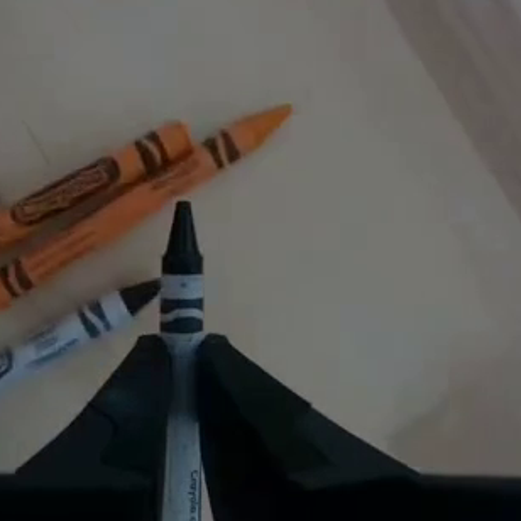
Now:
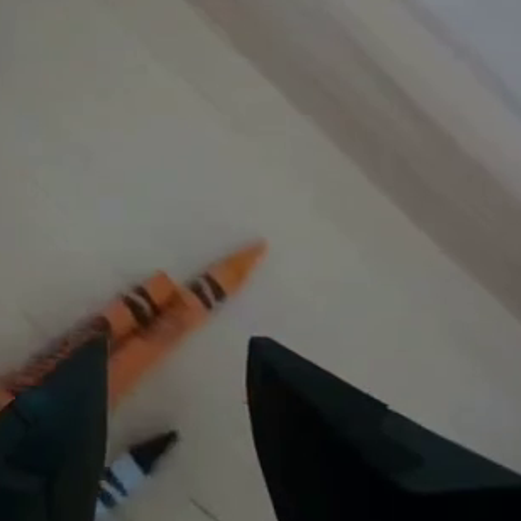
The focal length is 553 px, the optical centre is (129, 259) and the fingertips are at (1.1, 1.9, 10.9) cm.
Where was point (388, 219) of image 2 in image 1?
[424, 102]
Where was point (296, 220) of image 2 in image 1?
[329, 89]
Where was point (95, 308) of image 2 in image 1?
[106, 149]
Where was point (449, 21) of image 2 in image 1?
out of view
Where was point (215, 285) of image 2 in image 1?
[231, 145]
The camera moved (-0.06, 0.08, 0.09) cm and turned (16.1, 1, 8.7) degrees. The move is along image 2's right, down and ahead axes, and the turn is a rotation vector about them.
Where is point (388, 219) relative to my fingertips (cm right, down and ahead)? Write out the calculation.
Match in image 1: (424, 102)
Lens distortion: small
With the camera's turn undone = (424, 102) rotated by (-16.1, -1, -8.7) degrees = (384, 222)
Disparity in x = 384 - 388 = -4 px, too small to triangulate
Depth: about 15.7 cm
Right of the camera = (x - centre x) * depth / focal length = (388 - 129) * 15.7 / 553 = 7.4 cm
Down from the camera = (y - centre y) * depth / focal length = (219 - 259) * 15.7 / 553 = -1.1 cm
Offset = (right, down, depth) - fingertips = (7.4, -1.1, 15.7) - (1.1, 1.9, 10.9) = (6.3, -3.0, 4.8) cm
Would closing now pinch that exact spot? no
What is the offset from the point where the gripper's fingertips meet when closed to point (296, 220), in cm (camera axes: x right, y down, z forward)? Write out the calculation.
Match in image 1: (329, 89)
Lens distortion: small
With the camera's turn undone = (329, 89) rotated by (-16.1, -1, -8.7) degrees = (293, 224)
Disparity in y = 224 - 220 = 4 px, too small to triangulate
Depth: about 15.4 cm
Right of the camera = (x - centre x) * depth / focal length = (296 - 129) * 15.4 / 553 = 4.7 cm
Down from the camera = (y - centre y) * depth / focal length = (220 - 259) * 15.4 / 553 = -1.1 cm
Offset = (right, down, depth) - fingertips = (4.7, -1.1, 15.4) - (1.1, 1.9, 10.9) = (3.6, -3.0, 4.5) cm
Would closing now pinch that exact spot? no
